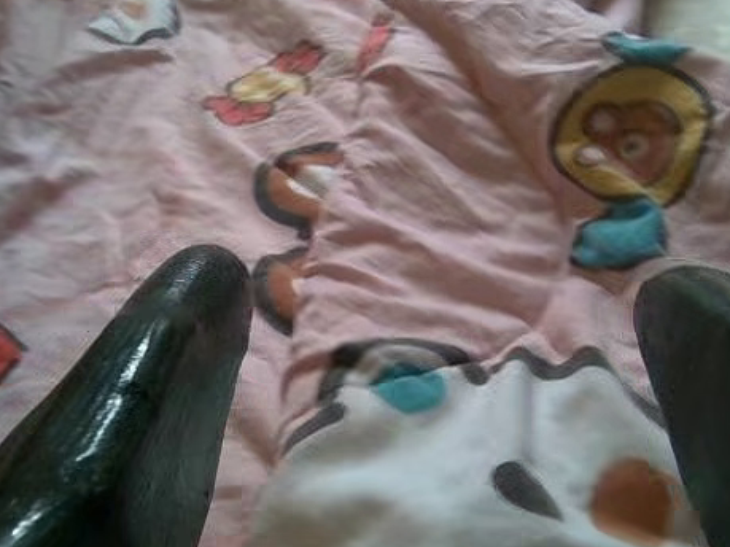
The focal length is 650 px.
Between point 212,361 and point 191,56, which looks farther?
point 191,56

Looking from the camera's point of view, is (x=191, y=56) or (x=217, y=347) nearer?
(x=217, y=347)

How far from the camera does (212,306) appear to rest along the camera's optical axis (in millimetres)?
86

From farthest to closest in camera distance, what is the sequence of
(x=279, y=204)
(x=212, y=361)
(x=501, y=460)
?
(x=279, y=204), (x=501, y=460), (x=212, y=361)

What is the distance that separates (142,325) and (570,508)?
17.2cm

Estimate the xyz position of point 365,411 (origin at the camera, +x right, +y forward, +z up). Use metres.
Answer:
(0.000, 0.234, -0.050)

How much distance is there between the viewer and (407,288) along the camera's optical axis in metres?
0.294

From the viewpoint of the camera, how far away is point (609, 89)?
30.9 centimetres

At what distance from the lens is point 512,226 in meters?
0.317

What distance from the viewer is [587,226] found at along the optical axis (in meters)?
0.297

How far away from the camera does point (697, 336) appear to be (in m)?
0.082

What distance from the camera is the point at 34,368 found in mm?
337

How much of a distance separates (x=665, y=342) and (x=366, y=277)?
210 millimetres

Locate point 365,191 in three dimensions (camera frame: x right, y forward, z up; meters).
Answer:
(-0.001, 0.337, 0.043)

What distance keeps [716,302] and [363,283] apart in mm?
219

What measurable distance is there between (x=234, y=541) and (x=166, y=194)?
9.94 inches

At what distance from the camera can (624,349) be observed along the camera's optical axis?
257 mm

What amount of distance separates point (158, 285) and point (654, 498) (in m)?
0.183

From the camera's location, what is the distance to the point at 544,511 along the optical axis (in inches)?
7.73

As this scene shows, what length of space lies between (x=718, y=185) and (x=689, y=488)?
22.9 centimetres

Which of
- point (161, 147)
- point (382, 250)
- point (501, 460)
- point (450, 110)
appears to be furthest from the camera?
point (161, 147)

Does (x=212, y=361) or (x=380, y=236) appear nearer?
(x=212, y=361)

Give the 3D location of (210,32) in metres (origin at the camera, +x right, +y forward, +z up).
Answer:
(-0.148, 0.611, 0.231)
